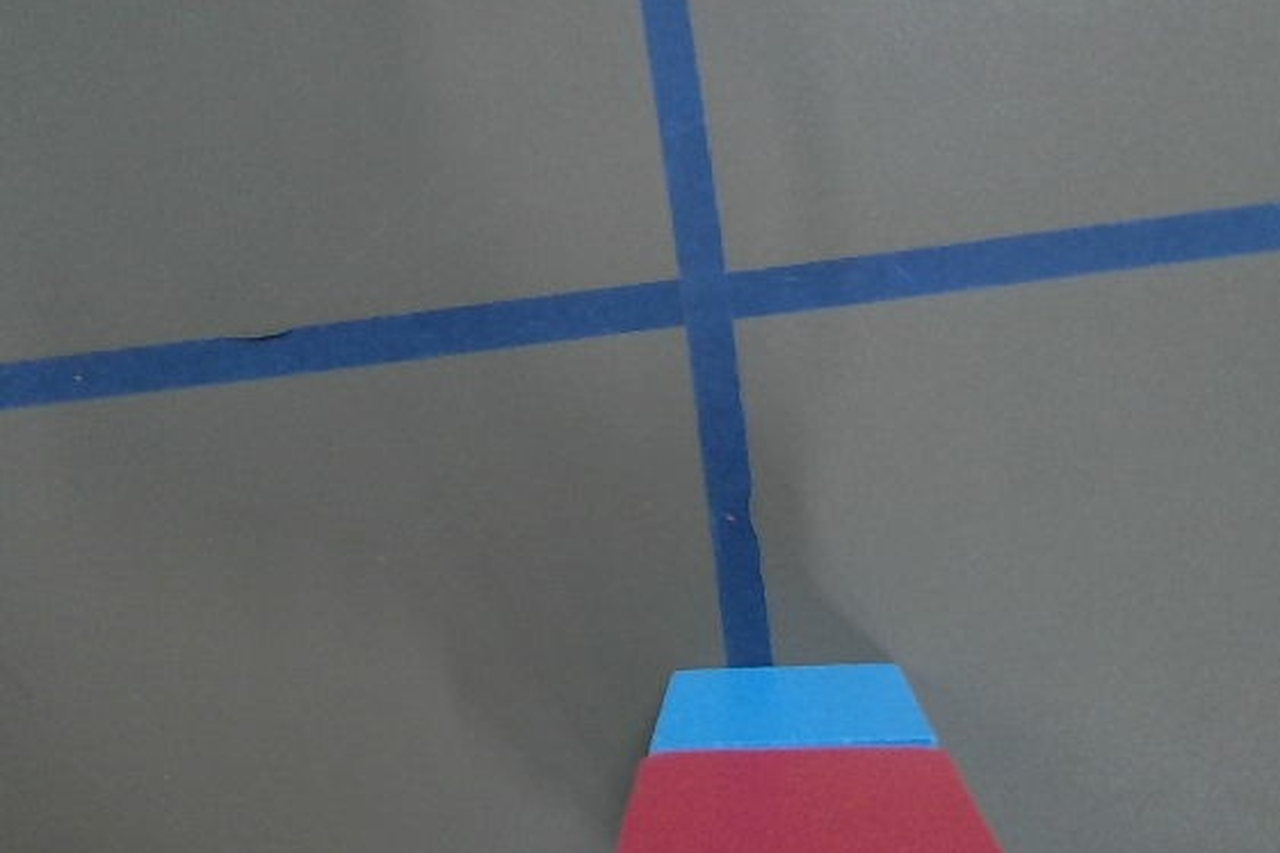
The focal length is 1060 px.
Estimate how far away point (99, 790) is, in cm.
23.2
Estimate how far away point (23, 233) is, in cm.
23.1
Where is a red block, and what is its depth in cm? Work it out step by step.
Position in the image: (742, 842)
Edges: (619, 843), (998, 843)
Span in the image = 998 − 619 = 379 px
True span ≈ 5.0 cm
Depth = focal length × true span / span in the image = 1060 × 5.0 / 379 = 14.0 cm
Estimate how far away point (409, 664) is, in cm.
22.9
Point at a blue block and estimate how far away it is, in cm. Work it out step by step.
Position in the image: (708, 705)
Edges: (662, 710), (917, 705)
Span in the image = √((917 − 662)² + (710 − 705)²) = 255 px
True span ≈ 4.6 cm
Depth = focal length × true span / span in the image = 1060 × 4.6 / 255 = 19.1 cm
